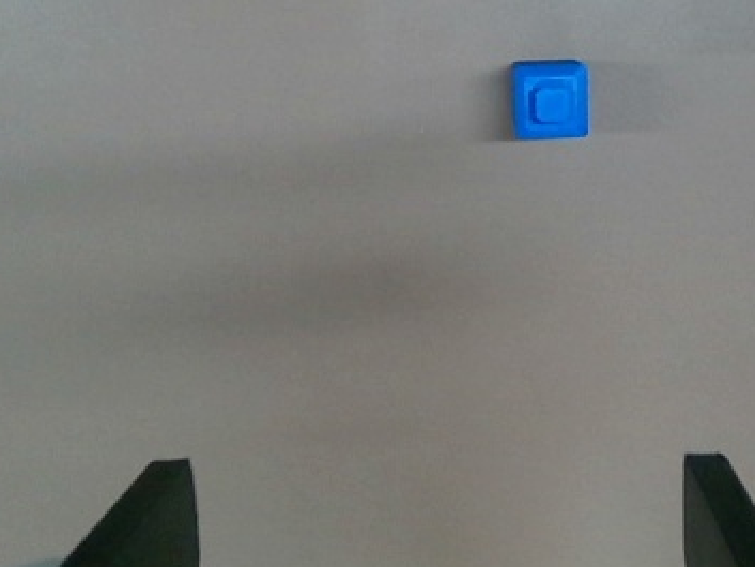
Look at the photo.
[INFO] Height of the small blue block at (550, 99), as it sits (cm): 6.6
